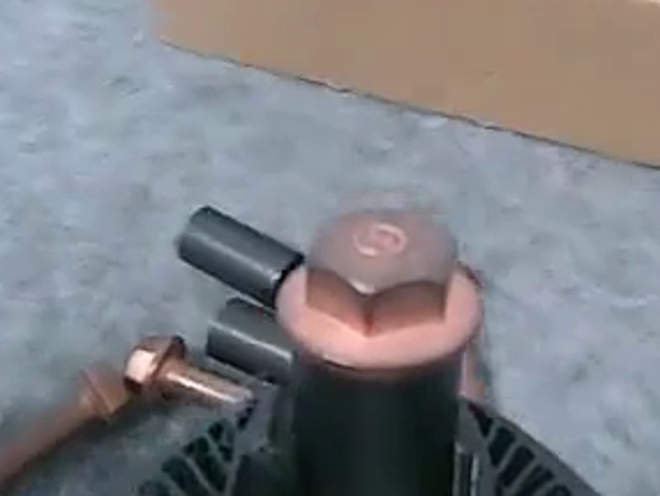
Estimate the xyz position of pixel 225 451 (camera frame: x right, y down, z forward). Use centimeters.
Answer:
(-1.1, 2.2, 11.7)

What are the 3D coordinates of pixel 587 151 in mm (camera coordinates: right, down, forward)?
(82, -31, 325)

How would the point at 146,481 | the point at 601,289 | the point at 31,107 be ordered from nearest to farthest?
the point at 146,481 → the point at 601,289 → the point at 31,107

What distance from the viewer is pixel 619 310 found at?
0.958 ft

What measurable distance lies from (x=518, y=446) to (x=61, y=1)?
0.314 metres

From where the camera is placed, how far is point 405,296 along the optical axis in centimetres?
10.7

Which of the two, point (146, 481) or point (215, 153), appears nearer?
point (146, 481)

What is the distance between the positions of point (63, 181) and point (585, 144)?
16.4 centimetres

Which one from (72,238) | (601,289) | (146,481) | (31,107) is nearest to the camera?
(146,481)

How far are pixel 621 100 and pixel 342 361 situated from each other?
0.214 meters

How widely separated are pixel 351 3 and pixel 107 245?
103 mm

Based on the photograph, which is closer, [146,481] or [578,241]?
[146,481]

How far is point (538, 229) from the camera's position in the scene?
1.017 ft

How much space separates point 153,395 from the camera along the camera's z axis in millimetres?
284

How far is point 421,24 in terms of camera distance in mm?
303

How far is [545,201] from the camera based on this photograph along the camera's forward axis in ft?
1.034

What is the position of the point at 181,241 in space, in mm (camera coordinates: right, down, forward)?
(-42, -2, 303)

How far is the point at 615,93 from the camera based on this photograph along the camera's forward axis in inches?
11.67

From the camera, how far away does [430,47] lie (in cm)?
31.0

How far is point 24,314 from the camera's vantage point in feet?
1.016

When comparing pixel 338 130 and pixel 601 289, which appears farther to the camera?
pixel 338 130

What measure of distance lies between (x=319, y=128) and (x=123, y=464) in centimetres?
12.3

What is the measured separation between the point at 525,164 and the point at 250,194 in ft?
0.284
